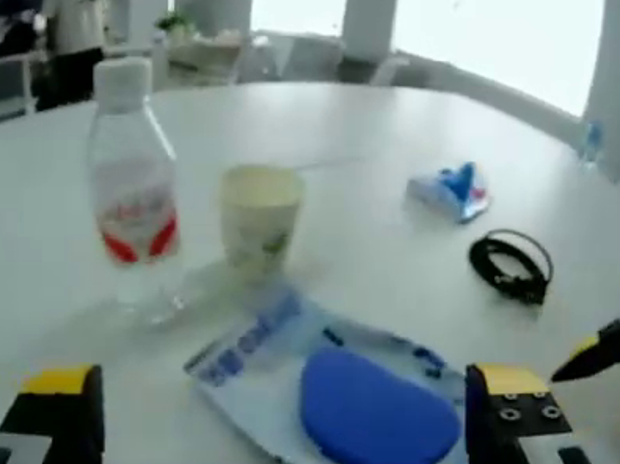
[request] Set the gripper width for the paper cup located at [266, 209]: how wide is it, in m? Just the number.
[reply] 0.052
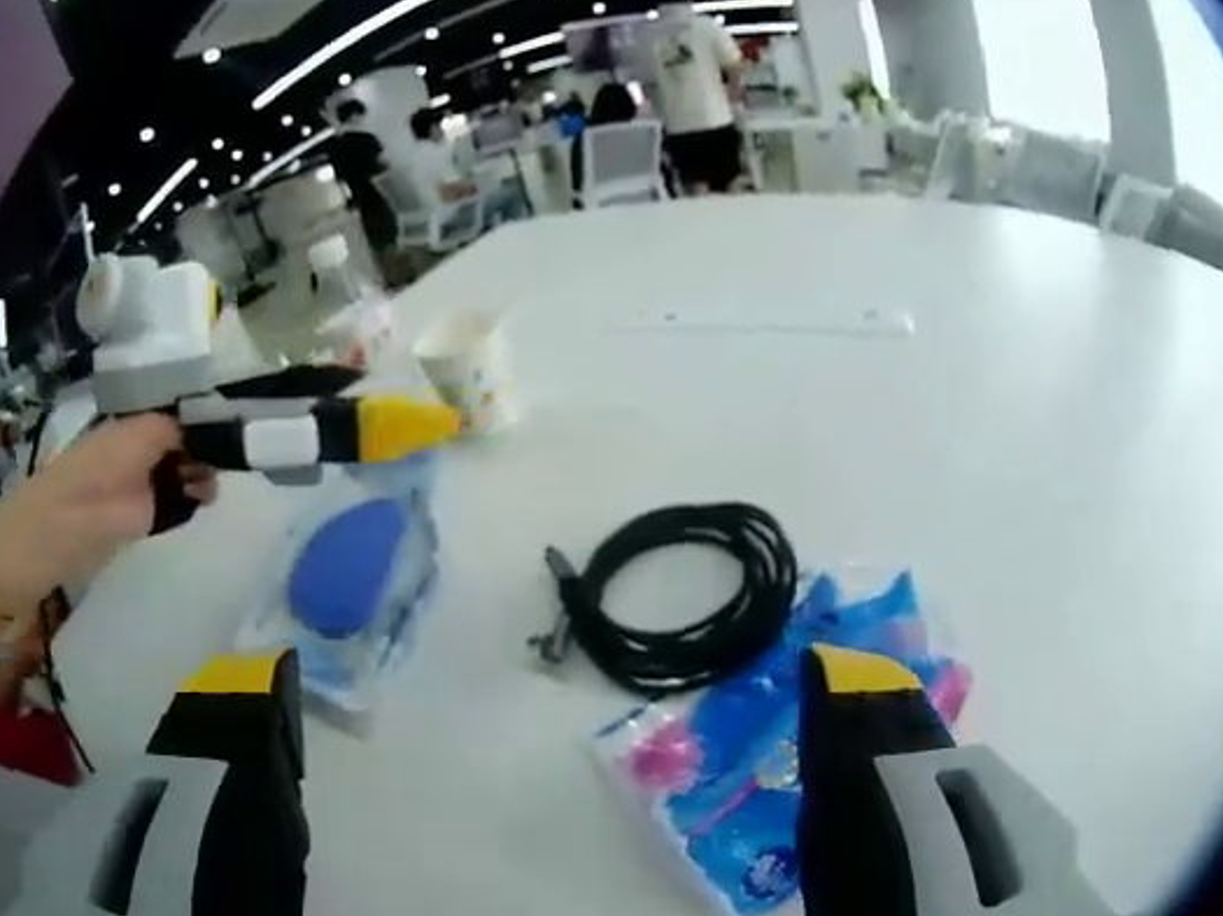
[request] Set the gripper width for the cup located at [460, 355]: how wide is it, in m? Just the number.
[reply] 0.055
